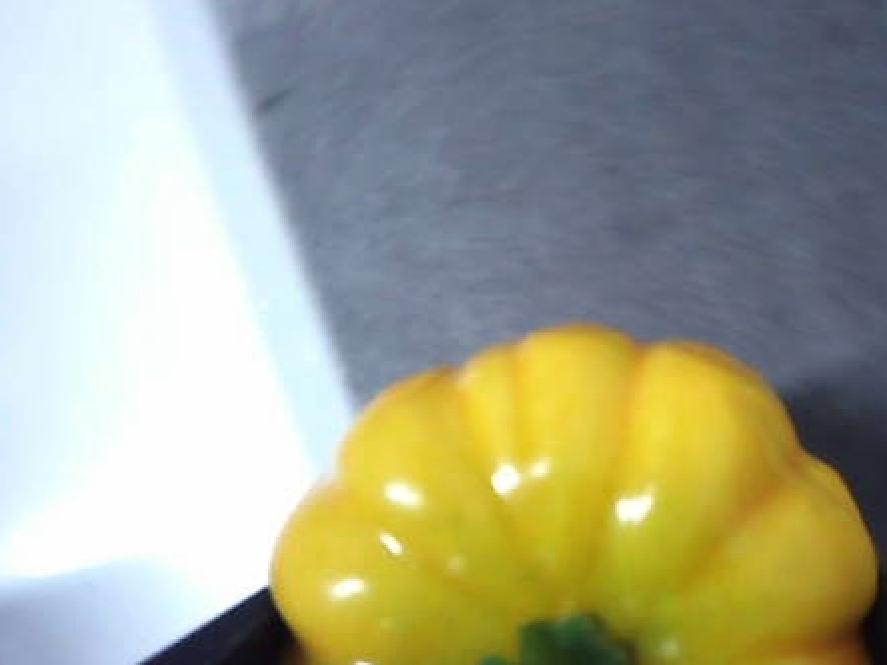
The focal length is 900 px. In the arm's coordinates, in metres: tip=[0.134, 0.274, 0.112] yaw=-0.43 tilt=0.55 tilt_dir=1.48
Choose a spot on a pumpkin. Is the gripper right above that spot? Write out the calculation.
Pumpkin: at (574, 614)
Where the gripper would land: (578, 606)
Error right in the picture: about 0.003 m
Error up in the picture: about 0.001 m
Picture right, in the arm's axes = (cos(yaw), sin(yaw)) = (cos(-0.43), sin(-0.43)) = (0.909, -0.417)
Picture up, in the arm's axes = (-sin(yaw), cos(yaw)) = (0.417, 0.909)
Move = error right * picture right + error up * picture up = 0.003 * (0.909, -0.417) + 0.001 * (0.417, 0.909) = (0.003, 0.000) m
Target = tip + move = (0.134, 0.274) + (0.003, 0.000) = (0.137, 0.274) m
Distance to move = sqrt(0.003^2 + 0.000^2) = 0.003 m
Lined up (within 0.02 m)? 0.003 < 0.02, so yes
